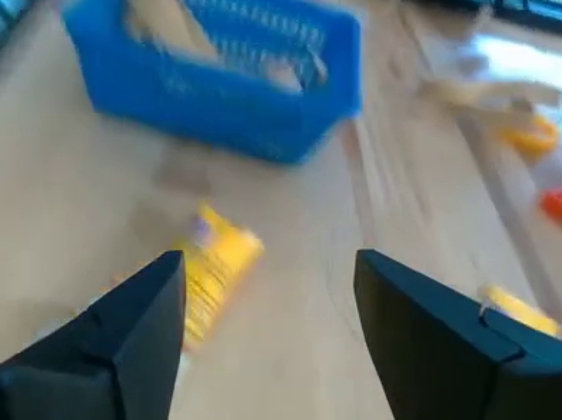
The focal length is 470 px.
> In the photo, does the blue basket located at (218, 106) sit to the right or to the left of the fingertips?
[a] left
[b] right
a
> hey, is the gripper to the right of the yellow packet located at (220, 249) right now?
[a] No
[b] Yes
b
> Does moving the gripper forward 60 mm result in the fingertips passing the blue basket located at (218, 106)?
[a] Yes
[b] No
b
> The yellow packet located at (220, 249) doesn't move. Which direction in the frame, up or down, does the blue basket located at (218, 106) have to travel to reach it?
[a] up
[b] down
b
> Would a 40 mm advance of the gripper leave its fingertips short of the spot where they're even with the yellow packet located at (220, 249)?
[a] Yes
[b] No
a
